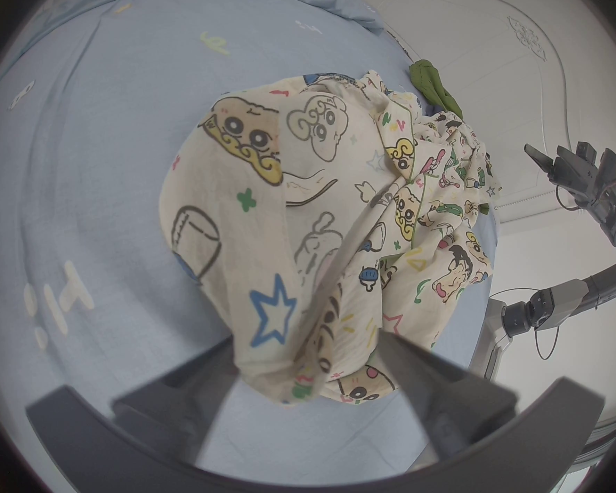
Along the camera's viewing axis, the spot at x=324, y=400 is 10 centimeters out.
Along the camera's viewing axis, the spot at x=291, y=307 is 7 centimeters out.
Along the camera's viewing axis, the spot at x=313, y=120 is 9 centimeters out.
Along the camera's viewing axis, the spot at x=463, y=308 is 23 centimeters out.
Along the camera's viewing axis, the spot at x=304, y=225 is 9 centimeters out.
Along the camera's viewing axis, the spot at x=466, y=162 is 27 centimeters out.
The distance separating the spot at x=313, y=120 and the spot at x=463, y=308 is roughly 34 centimeters.
